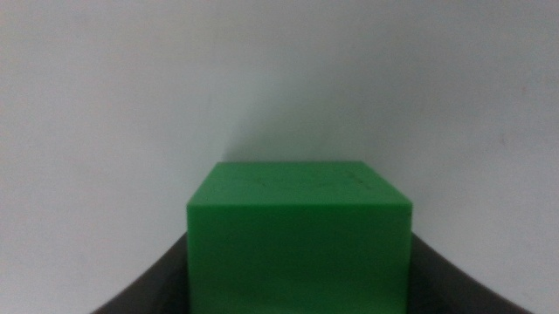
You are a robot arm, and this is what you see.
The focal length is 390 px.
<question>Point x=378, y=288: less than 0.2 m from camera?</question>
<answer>Yes.</answer>
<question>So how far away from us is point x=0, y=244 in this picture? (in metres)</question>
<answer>0.142 m.</answer>
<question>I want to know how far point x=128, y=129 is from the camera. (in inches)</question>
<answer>5.4 in.</answer>
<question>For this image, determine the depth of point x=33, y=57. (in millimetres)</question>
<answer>131 mm.</answer>
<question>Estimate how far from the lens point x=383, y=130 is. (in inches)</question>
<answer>5.7 in.</answer>
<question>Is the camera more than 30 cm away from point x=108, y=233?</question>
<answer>No.</answer>
